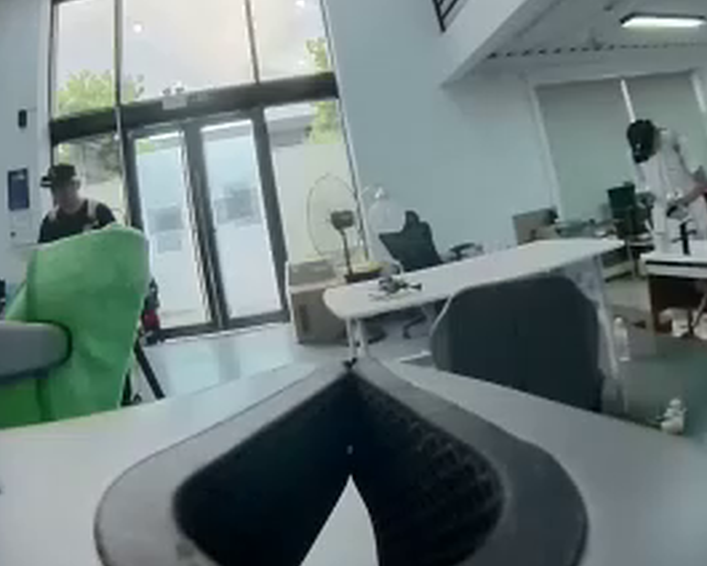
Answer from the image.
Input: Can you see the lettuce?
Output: Nope
Input: Along the viewing direction, how far away is the point at [318, 236]? Tell me briefly.
Output: 4.41 m from the camera.
Input: Find a dark office chair and give the pixel. Not visible? Then just say "NOT_FOUND".
Output: [526, 340]
